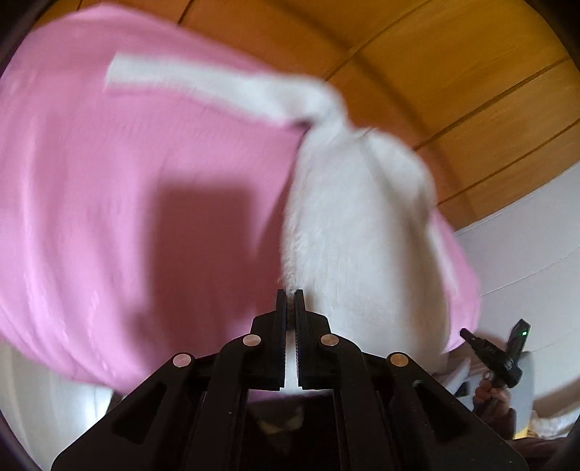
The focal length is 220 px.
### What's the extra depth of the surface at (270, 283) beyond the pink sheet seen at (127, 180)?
That's about 62 mm.

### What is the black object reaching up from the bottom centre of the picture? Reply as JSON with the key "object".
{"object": "gripper"}

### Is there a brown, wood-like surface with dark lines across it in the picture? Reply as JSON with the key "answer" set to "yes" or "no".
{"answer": "yes"}

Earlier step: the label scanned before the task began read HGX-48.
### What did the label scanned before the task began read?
HGX-48

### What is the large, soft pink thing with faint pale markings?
A piece of fabric

